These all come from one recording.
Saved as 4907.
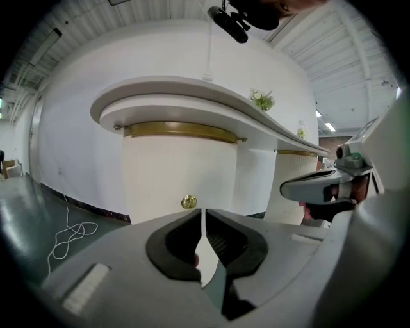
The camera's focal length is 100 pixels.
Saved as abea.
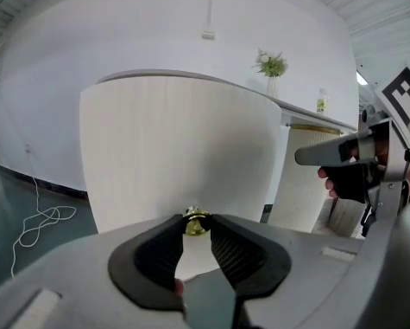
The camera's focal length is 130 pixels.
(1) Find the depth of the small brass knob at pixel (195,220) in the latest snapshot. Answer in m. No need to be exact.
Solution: Somewhere near 0.10 meters.
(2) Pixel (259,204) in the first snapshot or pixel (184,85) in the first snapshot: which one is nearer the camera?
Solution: Pretty sure it's pixel (184,85) in the first snapshot.
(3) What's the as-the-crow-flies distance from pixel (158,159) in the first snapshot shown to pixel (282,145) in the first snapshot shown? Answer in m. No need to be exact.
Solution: ~0.41 meters
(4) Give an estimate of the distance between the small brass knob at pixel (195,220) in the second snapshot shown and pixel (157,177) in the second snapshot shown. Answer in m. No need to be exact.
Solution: About 0.05 meters, straight-line.
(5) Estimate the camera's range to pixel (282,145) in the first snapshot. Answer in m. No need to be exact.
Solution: 0.31 meters.
